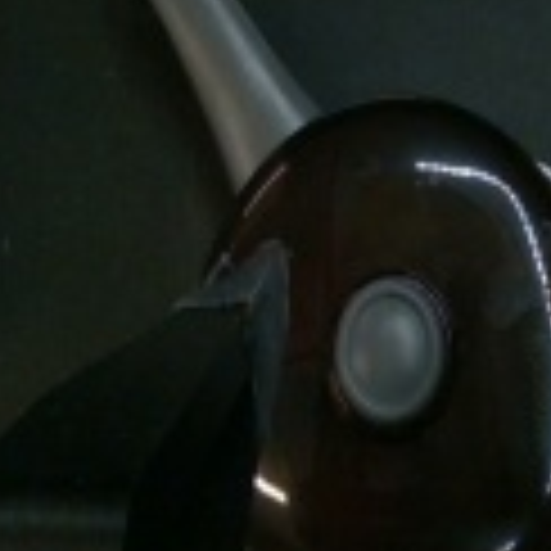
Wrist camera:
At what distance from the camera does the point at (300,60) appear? ~25.8cm
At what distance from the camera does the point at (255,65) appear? ~22.8cm
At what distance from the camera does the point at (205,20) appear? ~23.1cm
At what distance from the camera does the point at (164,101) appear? ~26.8cm
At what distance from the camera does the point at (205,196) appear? ~25.9cm
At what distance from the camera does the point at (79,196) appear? ~27.0cm
